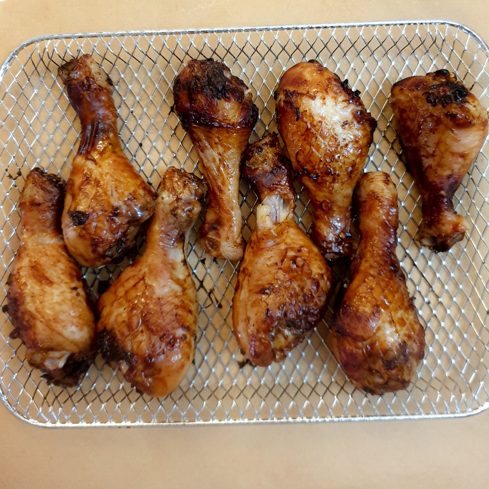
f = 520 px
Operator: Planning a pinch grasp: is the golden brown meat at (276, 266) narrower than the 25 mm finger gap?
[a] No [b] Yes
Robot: a
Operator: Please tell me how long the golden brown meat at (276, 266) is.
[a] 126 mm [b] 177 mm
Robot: a
